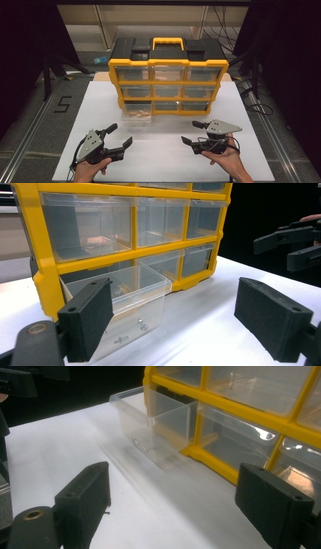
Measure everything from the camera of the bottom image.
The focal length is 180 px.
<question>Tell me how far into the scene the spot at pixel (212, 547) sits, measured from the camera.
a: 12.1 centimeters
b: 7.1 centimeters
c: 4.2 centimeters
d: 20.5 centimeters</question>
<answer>d: 20.5 centimeters</answer>
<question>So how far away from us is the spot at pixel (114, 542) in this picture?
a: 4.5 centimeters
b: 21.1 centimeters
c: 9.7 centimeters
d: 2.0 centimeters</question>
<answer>b: 21.1 centimeters</answer>
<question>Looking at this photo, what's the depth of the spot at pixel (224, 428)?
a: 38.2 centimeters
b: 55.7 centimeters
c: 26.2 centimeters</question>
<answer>c: 26.2 centimeters</answer>
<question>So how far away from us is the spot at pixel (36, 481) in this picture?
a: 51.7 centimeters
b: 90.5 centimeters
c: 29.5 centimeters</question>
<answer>c: 29.5 centimeters</answer>
